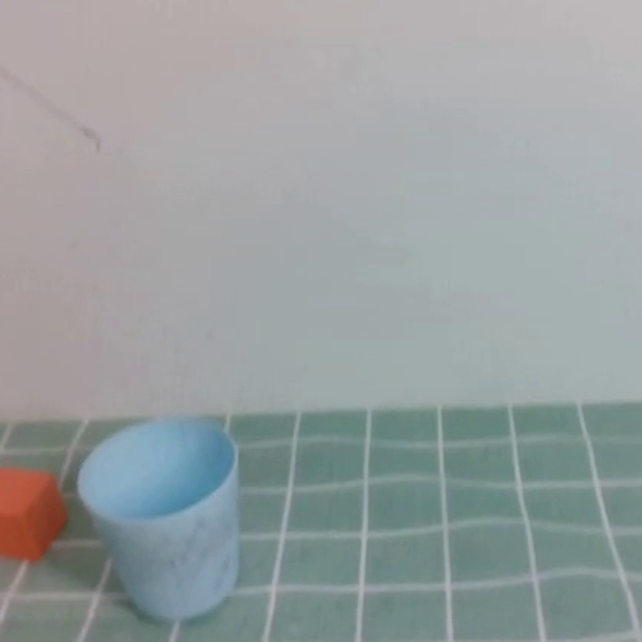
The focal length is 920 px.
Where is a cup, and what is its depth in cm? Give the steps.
Location: (157, 487)
Endpoints: (158, 420), (158, 618)
Size in pixels = 618 - 420 = 198 px
Physical size ≈ 10.7 cm
Depth = focal length · physical size / size in pixels = 920 · 10.7 / 198 = 49.7 cm
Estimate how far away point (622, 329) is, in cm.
61.6
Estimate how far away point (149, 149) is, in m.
0.540
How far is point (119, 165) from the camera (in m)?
0.545
